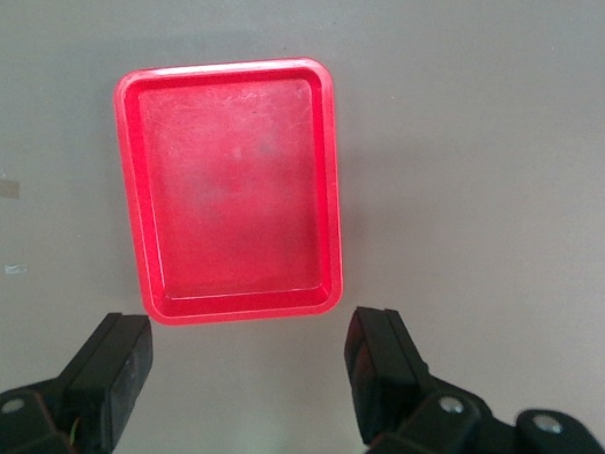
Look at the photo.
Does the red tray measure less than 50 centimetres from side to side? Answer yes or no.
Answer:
Yes
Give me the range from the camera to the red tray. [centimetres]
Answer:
Roughly 57.8 centimetres.
